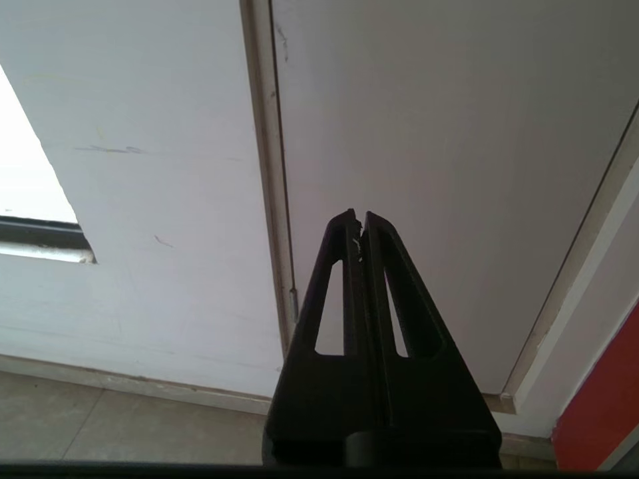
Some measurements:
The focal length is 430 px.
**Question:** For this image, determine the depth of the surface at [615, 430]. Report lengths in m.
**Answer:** It's 0.757 m away.

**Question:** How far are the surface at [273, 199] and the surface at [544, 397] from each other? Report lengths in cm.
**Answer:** That's roughly 74.2 cm.

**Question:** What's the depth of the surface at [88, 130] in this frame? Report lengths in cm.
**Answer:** Looks like 72.2 cm.

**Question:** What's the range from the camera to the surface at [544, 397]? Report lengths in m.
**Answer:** 0.957 m or so.

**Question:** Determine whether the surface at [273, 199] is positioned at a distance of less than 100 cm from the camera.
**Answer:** yes

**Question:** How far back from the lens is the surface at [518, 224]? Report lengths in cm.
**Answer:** 73.8 cm or so.

